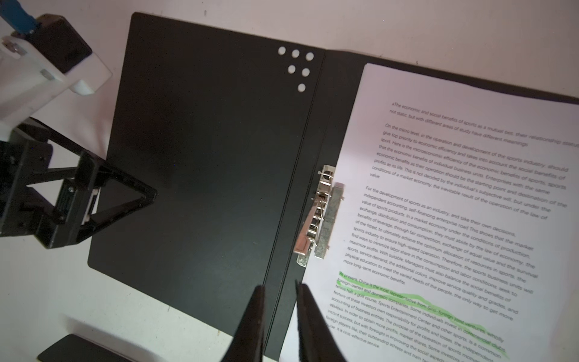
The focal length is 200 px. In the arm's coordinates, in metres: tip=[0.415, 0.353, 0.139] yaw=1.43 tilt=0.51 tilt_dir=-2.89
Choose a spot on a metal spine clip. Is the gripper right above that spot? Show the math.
Metal spine clip: pixel (319, 219)
Where the gripper would land: (301, 230)
Offset right in the image ≈ 0.020 m
Offset up in the image ≈ 0.012 m
Image right, in the arm's axes = (cos(yaw), sin(yaw)) = (cos(1.43), sin(1.43)) = (0.140, 0.990)
Image up, in the arm's axes = (-sin(yaw), cos(yaw)) = (-0.990, 0.140)
Move = offset right · image right + offset up · image up = 0.020 · (0.140, 0.990) + 0.012 · (-0.990, 0.140) = (-0.009, 0.021) m
Goal = tip + move = (0.415, 0.353) + (-0.009, 0.021) = (0.406, 0.374) m
Length of the move = √((-0.009)² + 0.021²) = 0.023 m
Lined up (within 0.02 m)? 0.023 ≥ 0.02, so no
